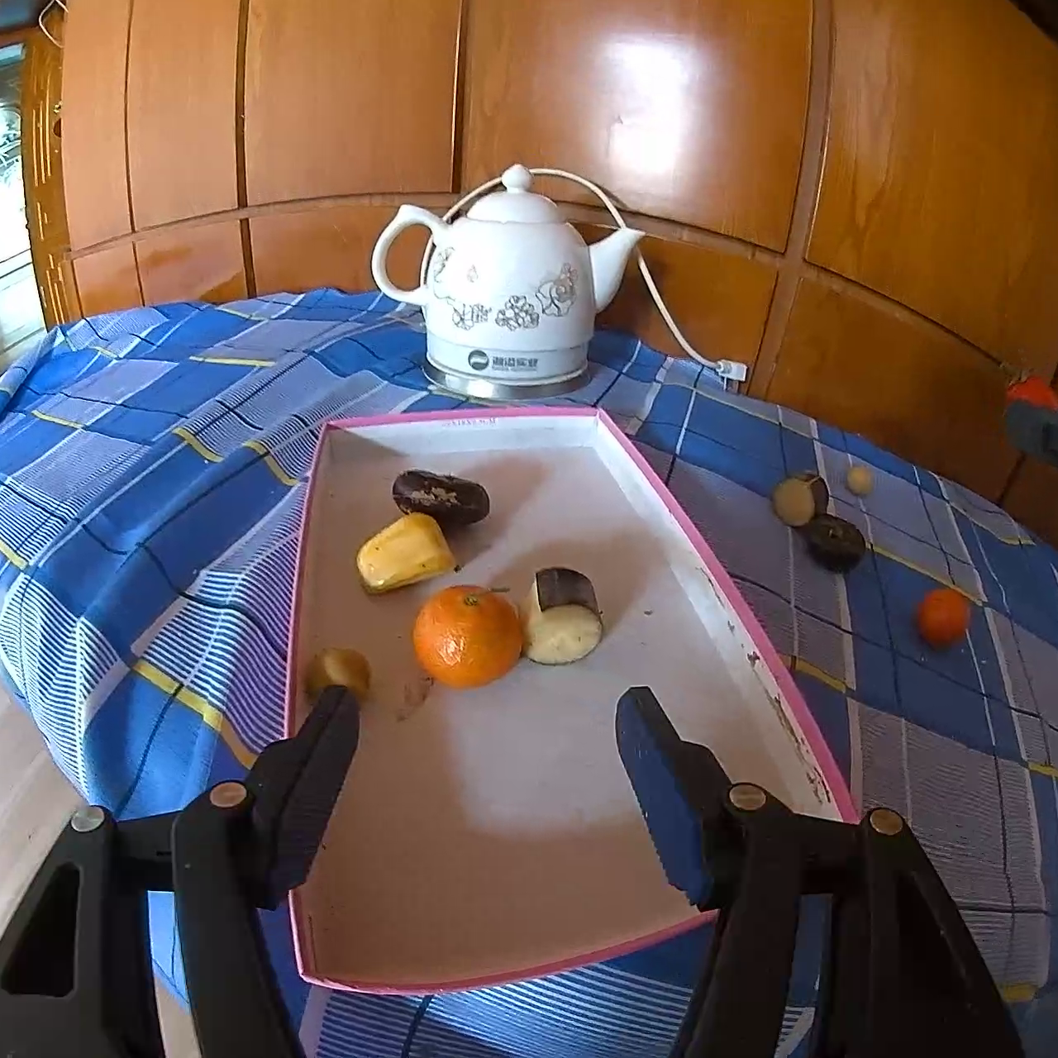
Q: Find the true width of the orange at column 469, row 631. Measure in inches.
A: Looks like 1.6 in.
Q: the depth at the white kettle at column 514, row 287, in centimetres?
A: Close to 34.7 cm.
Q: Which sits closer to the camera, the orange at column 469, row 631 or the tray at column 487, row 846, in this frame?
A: The tray is nearer.
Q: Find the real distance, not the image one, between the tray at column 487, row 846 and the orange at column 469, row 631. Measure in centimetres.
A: Somewhere around 7.8 cm.
